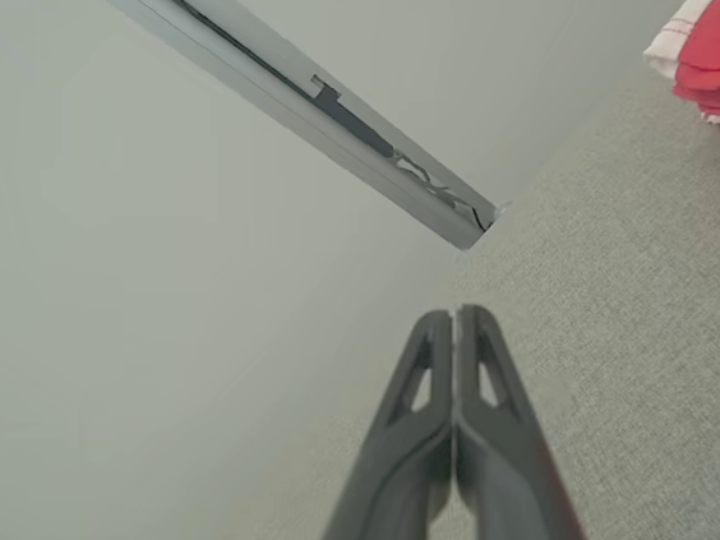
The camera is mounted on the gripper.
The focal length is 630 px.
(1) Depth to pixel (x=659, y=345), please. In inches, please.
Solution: The depth is 9.3 in.
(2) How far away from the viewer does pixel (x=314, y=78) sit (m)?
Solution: Maybe 0.542 m.
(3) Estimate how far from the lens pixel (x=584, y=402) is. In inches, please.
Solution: Roughly 10.1 in from the viewpoint.
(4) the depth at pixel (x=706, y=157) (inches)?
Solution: Roughly 10.7 in.
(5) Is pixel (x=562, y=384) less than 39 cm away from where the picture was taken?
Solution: Yep.
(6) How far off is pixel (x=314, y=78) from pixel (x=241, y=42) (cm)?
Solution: I'd say 6.6 cm.
